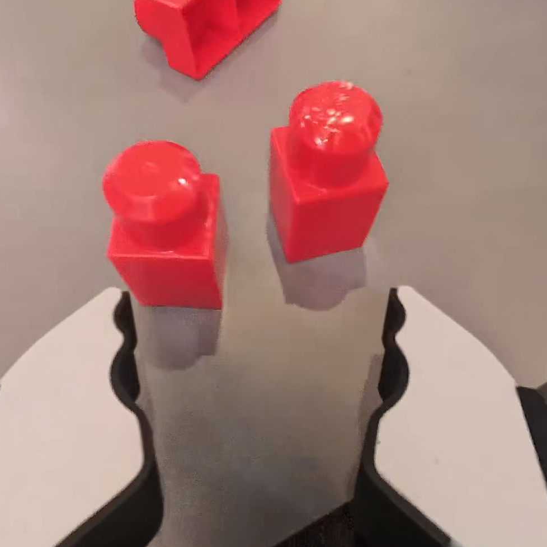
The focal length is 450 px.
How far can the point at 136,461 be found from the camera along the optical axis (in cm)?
7.0

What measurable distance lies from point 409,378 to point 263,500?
0.078m

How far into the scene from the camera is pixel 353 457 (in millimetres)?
144

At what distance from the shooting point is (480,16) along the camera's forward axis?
239mm

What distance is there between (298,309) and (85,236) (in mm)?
90

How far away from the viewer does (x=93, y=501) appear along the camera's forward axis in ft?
0.206

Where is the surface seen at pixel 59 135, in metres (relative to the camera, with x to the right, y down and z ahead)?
(-0.094, -0.058, 0.204)

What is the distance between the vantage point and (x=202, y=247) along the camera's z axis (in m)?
0.136

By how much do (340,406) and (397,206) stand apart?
8.6cm

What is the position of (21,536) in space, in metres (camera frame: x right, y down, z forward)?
(-0.035, 0.037, 0.058)

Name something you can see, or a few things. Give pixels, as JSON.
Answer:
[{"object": "long block", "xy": [210, 1]}]

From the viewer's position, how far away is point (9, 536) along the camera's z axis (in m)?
0.058

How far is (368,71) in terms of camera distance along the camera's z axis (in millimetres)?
222

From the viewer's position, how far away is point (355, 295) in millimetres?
171
